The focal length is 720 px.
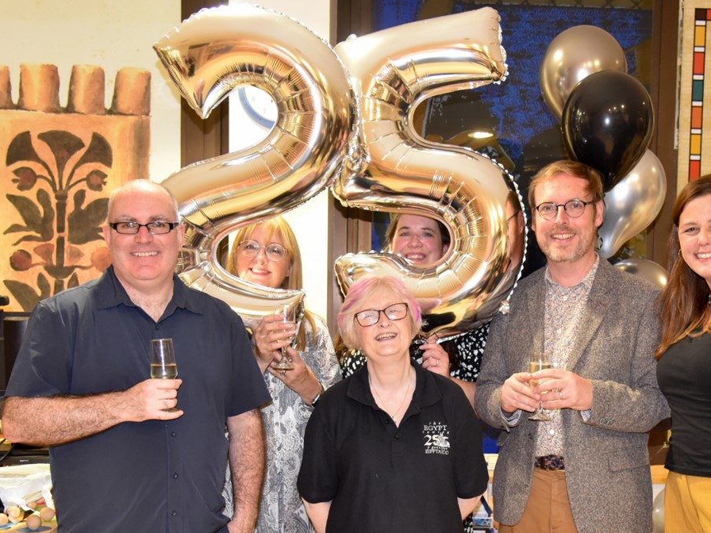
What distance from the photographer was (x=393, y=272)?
6.66ft

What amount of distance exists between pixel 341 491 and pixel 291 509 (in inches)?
21.9

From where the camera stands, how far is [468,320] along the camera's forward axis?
2089 mm

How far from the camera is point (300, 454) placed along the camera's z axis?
2.20 meters

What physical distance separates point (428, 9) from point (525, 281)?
1711 millimetres

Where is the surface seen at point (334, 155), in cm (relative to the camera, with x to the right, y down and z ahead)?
(-6, -31, 204)

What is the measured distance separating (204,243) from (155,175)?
4.41 ft

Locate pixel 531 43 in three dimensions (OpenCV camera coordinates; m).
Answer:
(0.80, -1.02, 3.23)

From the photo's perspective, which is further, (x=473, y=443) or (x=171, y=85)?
(x=171, y=85)

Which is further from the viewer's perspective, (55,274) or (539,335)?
(55,274)

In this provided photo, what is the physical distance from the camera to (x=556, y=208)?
73.8 inches

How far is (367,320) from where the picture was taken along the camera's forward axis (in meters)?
1.72

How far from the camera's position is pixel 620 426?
5.80 ft

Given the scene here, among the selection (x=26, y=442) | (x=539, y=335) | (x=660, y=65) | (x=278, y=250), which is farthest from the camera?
(x=660, y=65)

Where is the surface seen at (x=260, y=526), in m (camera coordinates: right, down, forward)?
(-0.27, 0.76, 2.16)

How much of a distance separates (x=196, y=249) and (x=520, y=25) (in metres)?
1.96

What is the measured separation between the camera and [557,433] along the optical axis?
6.16ft

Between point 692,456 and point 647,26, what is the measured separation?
7.36 feet

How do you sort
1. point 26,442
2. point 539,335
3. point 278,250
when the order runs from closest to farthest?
point 26,442, point 539,335, point 278,250

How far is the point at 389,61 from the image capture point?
2094 mm

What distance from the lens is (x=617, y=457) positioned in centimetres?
181

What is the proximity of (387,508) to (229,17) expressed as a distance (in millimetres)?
1319
